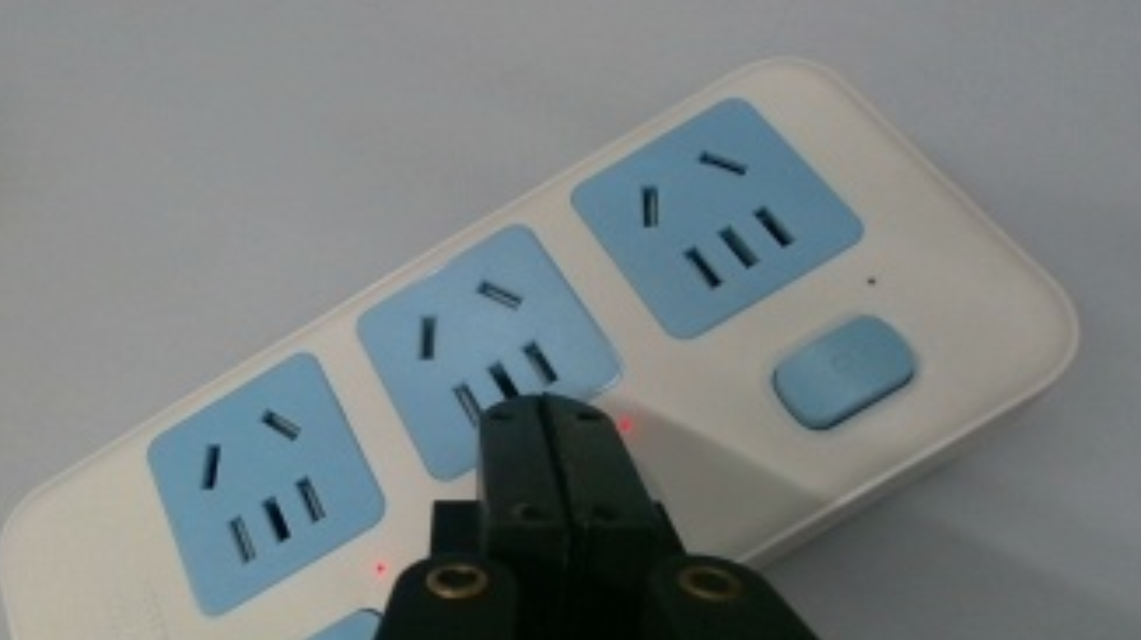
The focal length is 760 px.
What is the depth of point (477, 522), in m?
0.084
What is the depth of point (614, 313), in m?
0.118
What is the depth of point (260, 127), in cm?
18.9
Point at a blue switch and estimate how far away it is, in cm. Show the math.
Position in the image: (852, 368)
Edges: (787, 405), (902, 338)
Size in pixels = √((902 − 787)² + (405 − 338)²) = 133 px
Real size ≈ 1.8 cm
Distance = focal length × real size / size in pixels = 760 × 1.8 / 133 = 10.3 cm
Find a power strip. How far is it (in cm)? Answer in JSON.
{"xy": [747, 285], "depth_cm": 11.4}
